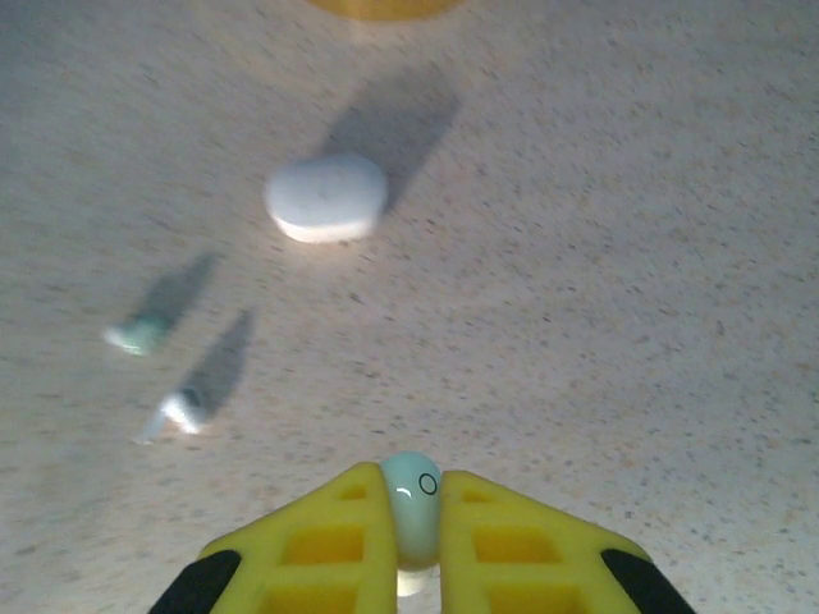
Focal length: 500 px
Judged by distance to the camera, the tiny pale rounded plastic earbud at [412, 493] versus the white pebble-shaped closed case at [326, 196] is closer.
Looking at the image, the white pebble-shaped closed case at [326, 196] is positioned relative to the tiny pale rounded plastic earbud at [412, 493] in this vertical direction: up.
